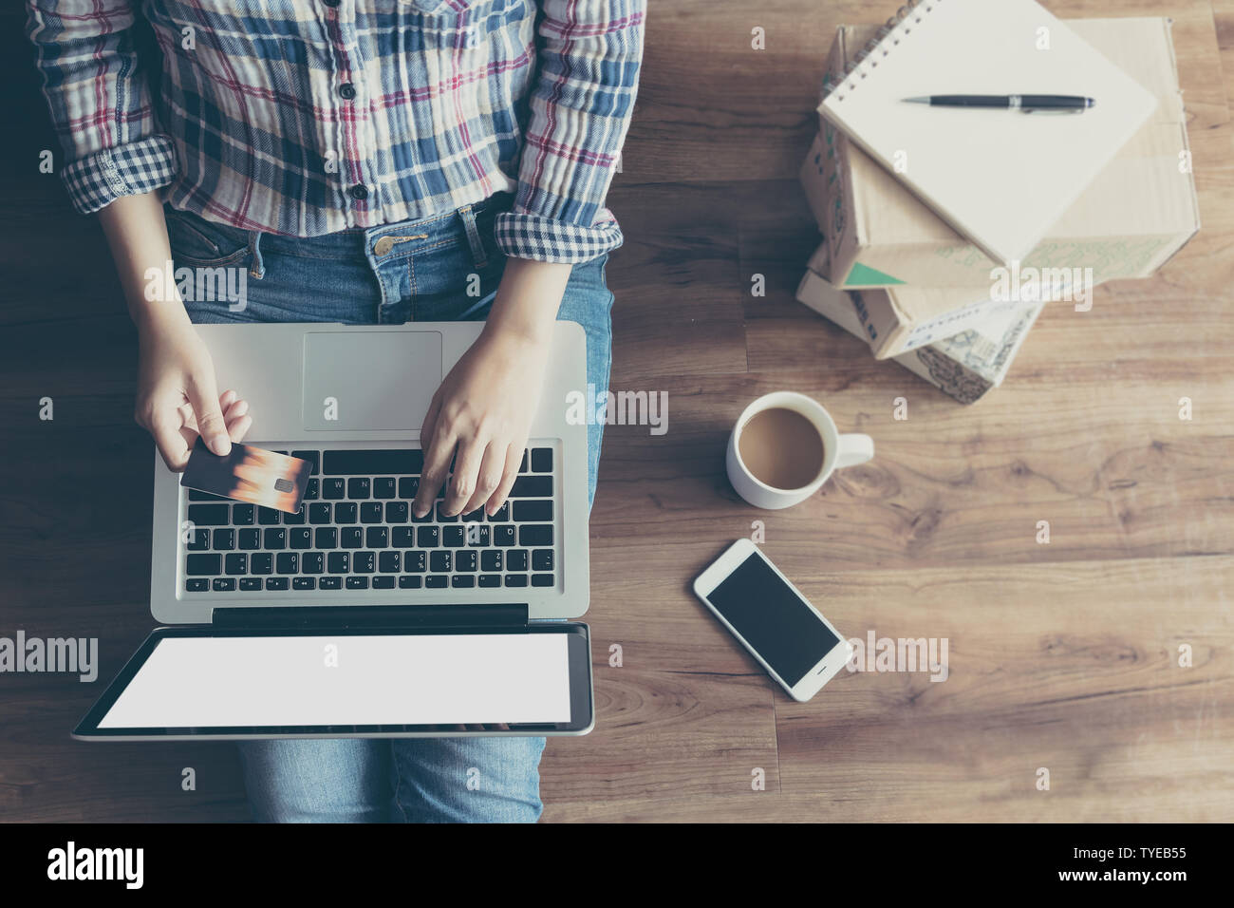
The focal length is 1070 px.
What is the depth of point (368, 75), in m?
0.67
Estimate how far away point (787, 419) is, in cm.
88.7
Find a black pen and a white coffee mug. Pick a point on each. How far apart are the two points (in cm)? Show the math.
Black pen: pixel (1008, 103), depth ≈ 79.0 cm
White coffee mug: pixel (831, 451), depth ≈ 85.9 cm
Gap across the image ≈ 28.3 cm
Depth gap = 85.9 - 79.0 = 6.9 cm
Total distance = sqrt(gap across the image^2 + depth gap^2) = sqrt(28.3^2 + 6.9^2) = 29.1 cm
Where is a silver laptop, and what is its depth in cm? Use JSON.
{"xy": [365, 562], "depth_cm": 72.8}
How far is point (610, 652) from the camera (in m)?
0.91
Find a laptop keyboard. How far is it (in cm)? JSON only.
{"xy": [373, 533], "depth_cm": 73.0}
